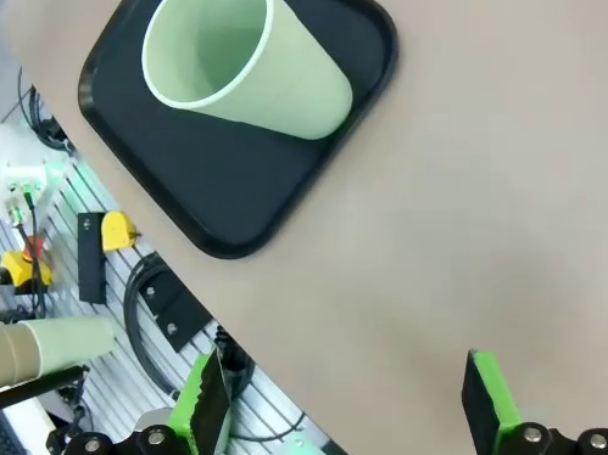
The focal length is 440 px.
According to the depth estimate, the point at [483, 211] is 31.0 cm from the camera.
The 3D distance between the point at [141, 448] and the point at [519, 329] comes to 28.9 cm.
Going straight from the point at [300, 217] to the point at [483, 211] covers 14.8 cm.
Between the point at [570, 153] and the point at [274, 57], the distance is 22.2 cm.
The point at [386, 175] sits 33.9 cm from the camera.
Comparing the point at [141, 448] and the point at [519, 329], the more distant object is the point at [519, 329].
